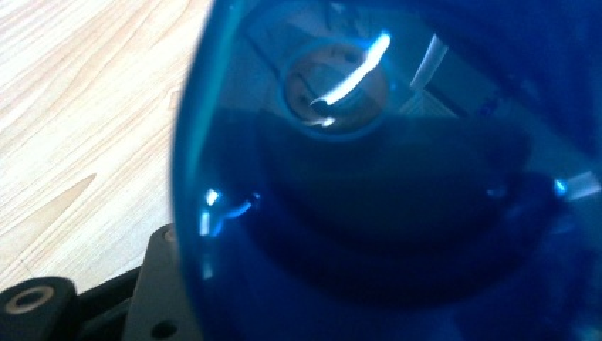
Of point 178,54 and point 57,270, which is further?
point 178,54

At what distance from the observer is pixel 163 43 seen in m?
0.23

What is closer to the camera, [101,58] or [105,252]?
[105,252]

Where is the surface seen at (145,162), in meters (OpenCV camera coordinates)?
(-0.100, -0.005, 0.198)

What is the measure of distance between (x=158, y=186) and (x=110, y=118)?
6.3 centimetres

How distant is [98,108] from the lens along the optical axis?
0.21 metres

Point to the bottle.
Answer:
(396, 213)

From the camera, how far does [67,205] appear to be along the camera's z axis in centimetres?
19.2

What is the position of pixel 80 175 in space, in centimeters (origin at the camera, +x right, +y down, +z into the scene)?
(-14.3, 0.3, 19.8)

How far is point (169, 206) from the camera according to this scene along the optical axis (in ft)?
0.62

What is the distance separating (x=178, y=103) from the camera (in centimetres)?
20.9

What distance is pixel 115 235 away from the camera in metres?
0.19

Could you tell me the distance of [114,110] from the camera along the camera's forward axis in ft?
0.69

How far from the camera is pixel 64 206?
0.19 meters

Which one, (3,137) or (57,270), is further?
(3,137)

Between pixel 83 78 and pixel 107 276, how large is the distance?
0.462 feet

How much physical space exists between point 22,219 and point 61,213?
25mm

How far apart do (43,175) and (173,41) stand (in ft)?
0.41
